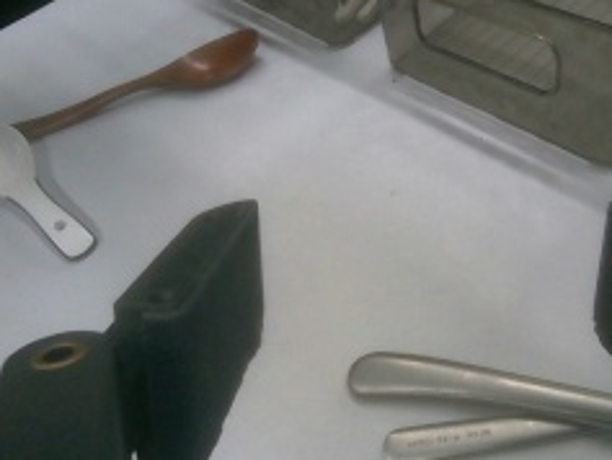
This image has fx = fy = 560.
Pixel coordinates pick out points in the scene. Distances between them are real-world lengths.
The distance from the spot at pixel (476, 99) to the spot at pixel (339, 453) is 18.5 centimeters.
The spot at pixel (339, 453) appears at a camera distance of 20.9 centimeters.
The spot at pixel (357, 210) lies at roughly 27.4 centimeters from the camera.
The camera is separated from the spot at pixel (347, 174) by 29.0 centimeters.
